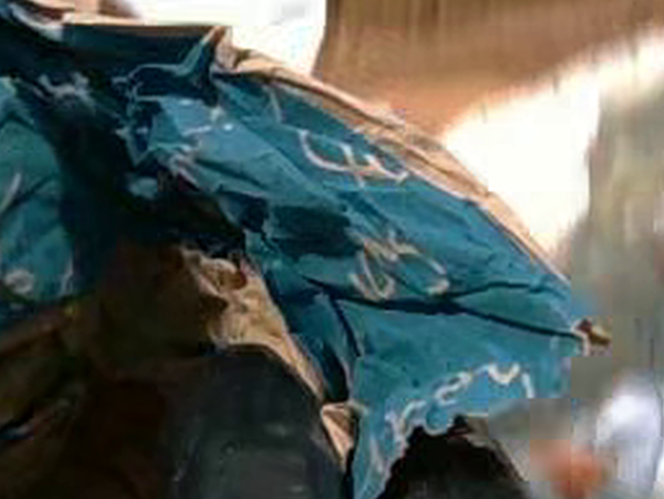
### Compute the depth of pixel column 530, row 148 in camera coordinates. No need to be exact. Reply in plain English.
From the look of it, pixel column 530, row 148 is 15 centimetres from the camera.

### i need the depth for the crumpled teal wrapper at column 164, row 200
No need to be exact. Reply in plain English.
The estimated depth of the crumpled teal wrapper at column 164, row 200 from the camera is 11 centimetres.

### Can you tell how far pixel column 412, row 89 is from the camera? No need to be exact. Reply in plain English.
The distance between the camera and pixel column 412, row 89 comes out to 29 centimetres.

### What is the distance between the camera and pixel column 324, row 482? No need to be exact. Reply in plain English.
The estimated depth of pixel column 324, row 482 from the camera is 7 centimetres.

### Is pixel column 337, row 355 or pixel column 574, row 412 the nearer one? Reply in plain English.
Depth-wise, of pixel column 337, row 355 and pixel column 574, row 412, the nearer is pixel column 337, row 355.

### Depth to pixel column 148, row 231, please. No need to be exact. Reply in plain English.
The distance between the lens and pixel column 148, row 231 is 12 centimetres.

